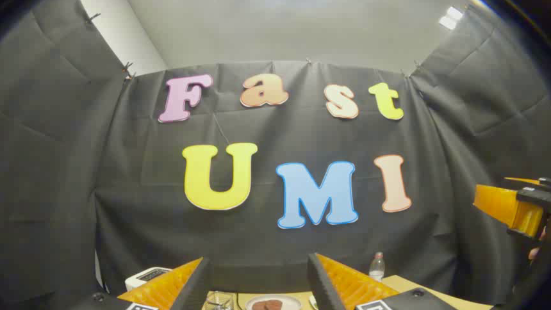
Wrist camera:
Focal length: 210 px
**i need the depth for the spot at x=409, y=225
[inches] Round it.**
32 in or so.

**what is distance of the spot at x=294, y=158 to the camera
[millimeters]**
Approximately 949 mm.

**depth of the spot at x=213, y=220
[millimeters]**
Around 818 mm.

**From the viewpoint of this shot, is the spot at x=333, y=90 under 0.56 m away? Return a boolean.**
false

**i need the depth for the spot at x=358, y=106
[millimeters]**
Looks like 1080 mm.

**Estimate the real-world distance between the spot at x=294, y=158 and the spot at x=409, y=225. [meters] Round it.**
The distance is about 0.72 m.

